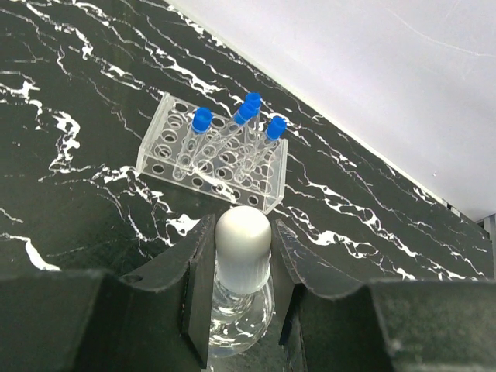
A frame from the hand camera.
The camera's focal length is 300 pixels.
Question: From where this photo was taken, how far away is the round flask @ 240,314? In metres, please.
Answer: ~0.190 m

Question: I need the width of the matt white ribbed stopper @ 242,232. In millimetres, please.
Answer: ~18 mm

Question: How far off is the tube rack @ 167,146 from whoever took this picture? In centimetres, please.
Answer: ~26.1 cm

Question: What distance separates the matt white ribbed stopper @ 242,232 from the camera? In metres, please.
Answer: ~0.130 m

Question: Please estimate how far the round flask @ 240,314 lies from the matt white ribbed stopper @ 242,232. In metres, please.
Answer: ~0.085 m

